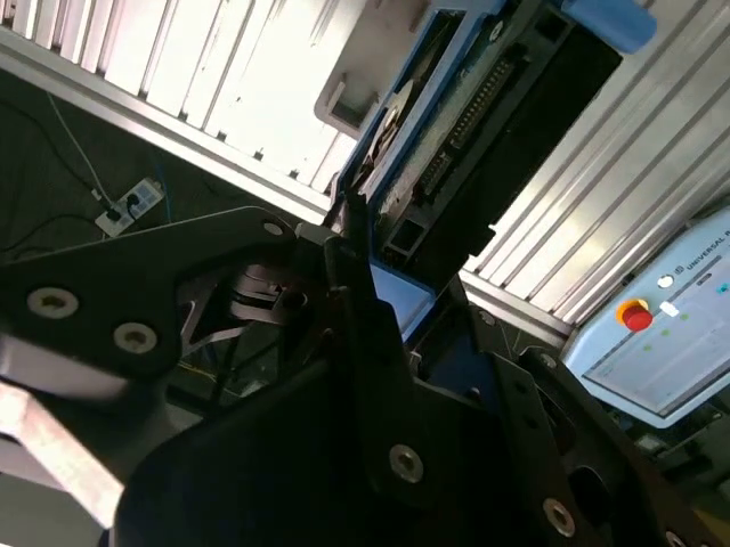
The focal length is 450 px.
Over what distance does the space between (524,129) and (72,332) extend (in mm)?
97

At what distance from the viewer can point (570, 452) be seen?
98mm

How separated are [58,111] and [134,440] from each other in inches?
58.08

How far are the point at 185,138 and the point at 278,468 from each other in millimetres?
452

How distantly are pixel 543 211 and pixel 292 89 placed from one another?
0.293 meters

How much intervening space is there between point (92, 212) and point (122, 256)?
1.516m

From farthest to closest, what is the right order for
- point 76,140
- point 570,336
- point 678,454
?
point 678,454 > point 76,140 > point 570,336

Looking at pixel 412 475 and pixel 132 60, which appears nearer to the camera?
pixel 412 475

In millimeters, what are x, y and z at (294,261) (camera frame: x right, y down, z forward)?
(-16, -2, 108)

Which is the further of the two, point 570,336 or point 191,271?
point 570,336

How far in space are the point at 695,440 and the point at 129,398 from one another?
2.399 meters

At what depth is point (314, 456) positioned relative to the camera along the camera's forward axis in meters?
0.067

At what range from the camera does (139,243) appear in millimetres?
84

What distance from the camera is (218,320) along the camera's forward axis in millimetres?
103

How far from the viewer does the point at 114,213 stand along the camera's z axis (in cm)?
134.9

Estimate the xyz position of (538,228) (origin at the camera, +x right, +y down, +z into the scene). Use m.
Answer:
(0.197, -0.048, 0.506)

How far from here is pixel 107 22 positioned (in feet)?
1.295

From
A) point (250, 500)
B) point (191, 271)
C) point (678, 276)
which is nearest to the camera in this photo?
point (250, 500)

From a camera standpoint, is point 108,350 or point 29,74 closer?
point 108,350

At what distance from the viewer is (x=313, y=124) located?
0.445 meters

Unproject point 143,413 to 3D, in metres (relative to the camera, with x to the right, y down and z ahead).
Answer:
(-0.032, 0.021, 0.066)

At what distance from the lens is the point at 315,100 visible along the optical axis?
17.01 inches

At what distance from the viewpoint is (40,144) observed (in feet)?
4.135
